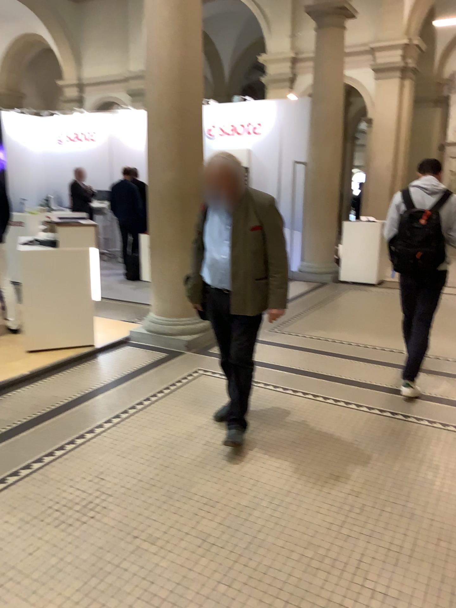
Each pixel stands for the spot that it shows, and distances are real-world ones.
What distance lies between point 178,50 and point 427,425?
11.9ft

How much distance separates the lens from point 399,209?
377 centimetres

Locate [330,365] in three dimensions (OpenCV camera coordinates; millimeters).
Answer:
(876, 550, 4375)

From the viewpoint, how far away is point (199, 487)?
8.47 feet

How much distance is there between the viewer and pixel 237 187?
2.83 m

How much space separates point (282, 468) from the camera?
2.77 m

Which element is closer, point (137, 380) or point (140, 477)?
point (140, 477)

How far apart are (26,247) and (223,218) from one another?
7.38 feet

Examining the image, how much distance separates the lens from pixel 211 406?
3.55 meters

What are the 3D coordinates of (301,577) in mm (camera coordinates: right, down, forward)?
(287, 1087, 1998)

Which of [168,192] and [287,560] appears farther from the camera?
[168,192]

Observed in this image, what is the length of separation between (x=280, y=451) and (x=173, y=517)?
83 centimetres

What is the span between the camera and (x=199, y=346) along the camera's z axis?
4746mm

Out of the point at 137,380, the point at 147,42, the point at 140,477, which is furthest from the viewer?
the point at 147,42

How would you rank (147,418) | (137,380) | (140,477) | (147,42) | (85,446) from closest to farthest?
(140,477)
(85,446)
(147,418)
(137,380)
(147,42)

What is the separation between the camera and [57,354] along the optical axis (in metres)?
4.48

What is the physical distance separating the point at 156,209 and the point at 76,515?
2998 mm

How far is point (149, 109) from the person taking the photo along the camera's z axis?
450cm

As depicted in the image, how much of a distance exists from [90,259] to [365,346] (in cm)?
270

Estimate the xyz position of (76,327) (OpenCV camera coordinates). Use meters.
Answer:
(-1.41, 0.24, 4.67)

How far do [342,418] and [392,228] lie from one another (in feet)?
4.85

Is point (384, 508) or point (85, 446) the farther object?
point (85, 446)

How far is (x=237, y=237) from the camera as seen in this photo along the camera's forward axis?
285 centimetres
